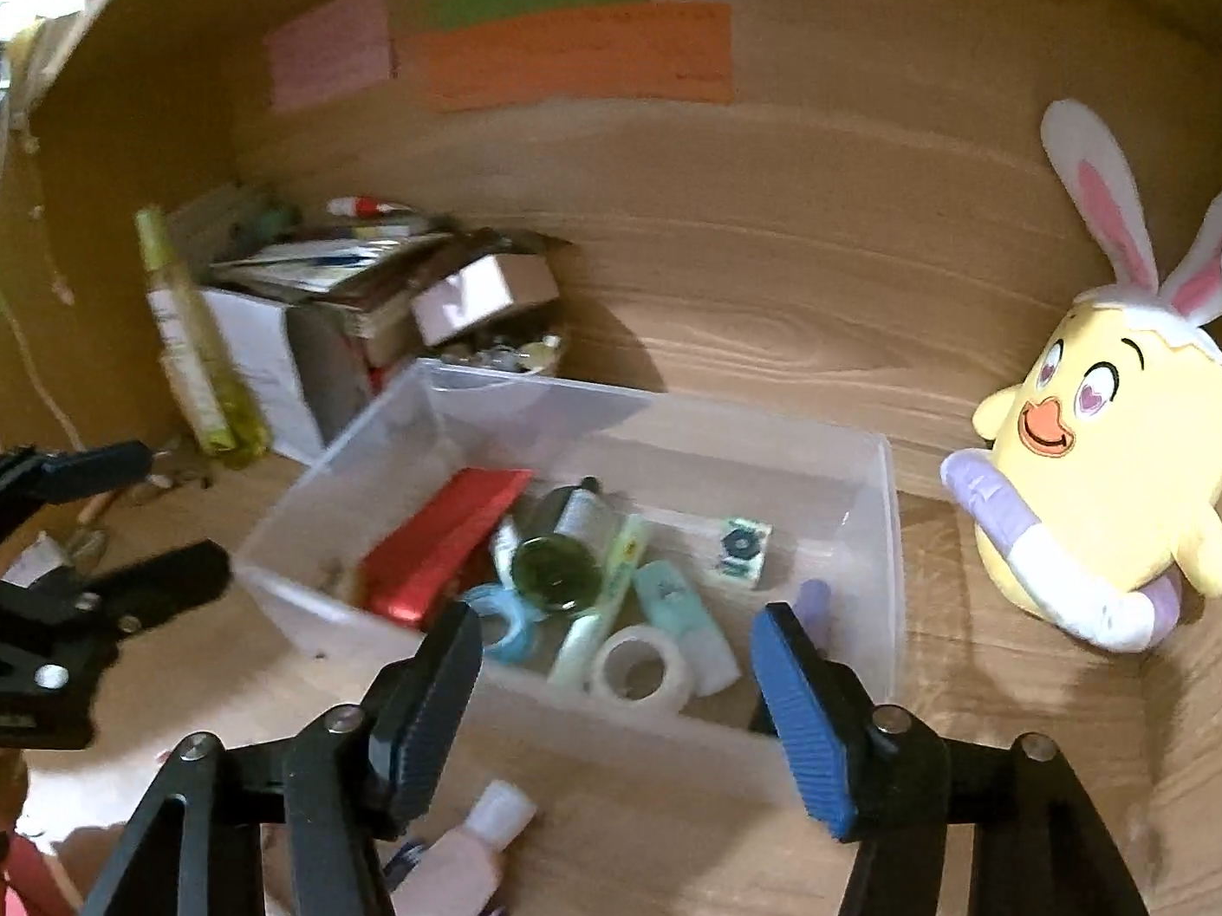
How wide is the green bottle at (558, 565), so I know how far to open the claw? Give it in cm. 3.6 centimeters
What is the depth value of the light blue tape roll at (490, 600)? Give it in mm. 237 millimeters
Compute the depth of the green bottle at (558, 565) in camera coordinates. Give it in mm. 218 millimeters
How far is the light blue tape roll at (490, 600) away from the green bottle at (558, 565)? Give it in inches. 1.7 inches
